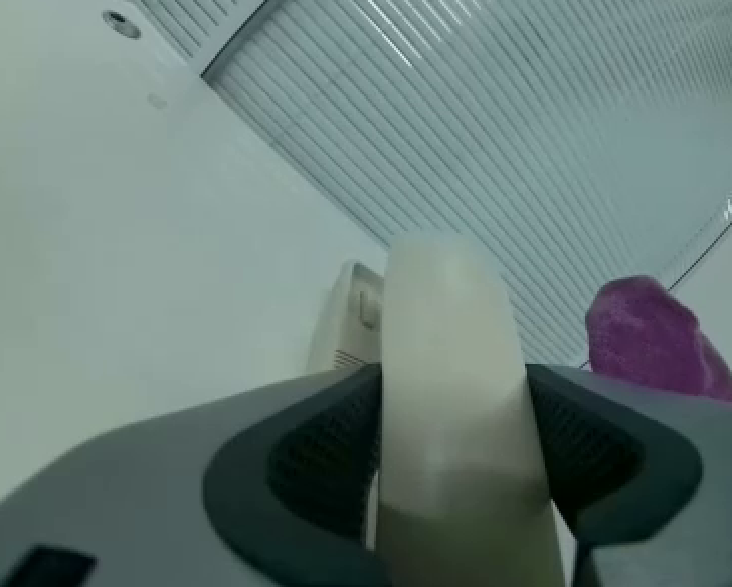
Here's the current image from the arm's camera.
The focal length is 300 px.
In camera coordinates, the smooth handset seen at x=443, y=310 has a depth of 0.102m.
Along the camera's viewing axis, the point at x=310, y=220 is 0.425m out.
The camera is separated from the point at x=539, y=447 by 0.078m.
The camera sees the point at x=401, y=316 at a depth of 0.106m.
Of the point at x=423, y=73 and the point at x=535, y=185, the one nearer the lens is the point at x=423, y=73.
